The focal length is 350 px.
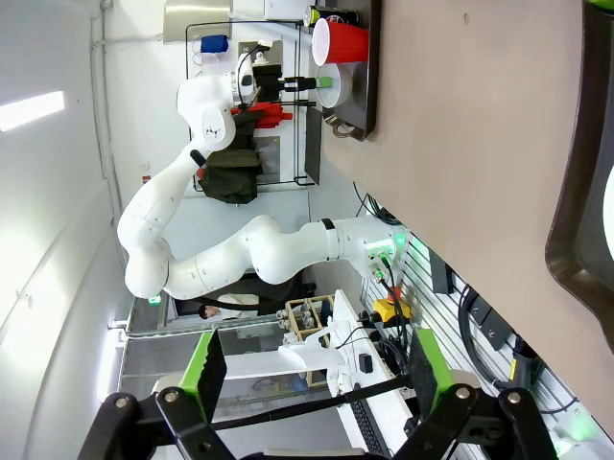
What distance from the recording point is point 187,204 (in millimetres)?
4627

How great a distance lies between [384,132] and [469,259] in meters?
0.31

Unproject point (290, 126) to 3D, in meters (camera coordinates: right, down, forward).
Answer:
(-0.289, -1.507, 4.505)

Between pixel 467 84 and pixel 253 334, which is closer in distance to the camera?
pixel 467 84

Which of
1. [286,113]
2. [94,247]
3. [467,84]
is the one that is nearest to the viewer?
[467,84]

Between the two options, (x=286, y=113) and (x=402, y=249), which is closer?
(x=402, y=249)

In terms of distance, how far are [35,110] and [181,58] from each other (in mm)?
1906

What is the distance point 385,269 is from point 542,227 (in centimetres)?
63.2

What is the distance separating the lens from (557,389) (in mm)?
420

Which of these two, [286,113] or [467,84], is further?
[286,113]

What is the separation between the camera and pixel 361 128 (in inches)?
28.18

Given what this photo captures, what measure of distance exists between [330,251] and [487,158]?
58.6 cm

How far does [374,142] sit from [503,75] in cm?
36.5

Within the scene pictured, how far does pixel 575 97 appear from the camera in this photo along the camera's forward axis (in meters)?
0.24

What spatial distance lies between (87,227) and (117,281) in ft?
3.38

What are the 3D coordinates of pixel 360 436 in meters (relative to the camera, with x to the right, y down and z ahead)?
(0.190, 0.779, 1.204)

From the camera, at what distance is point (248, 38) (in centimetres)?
360.7

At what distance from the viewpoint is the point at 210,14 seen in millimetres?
3314

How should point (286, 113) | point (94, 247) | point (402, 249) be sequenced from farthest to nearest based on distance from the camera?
point (286, 113)
point (94, 247)
point (402, 249)

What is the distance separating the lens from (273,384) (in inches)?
122.86

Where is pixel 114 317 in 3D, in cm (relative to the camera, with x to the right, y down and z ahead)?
(-237.5, 96.0, 366.1)

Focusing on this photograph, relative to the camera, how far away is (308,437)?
1.98 meters

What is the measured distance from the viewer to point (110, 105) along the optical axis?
3.42m
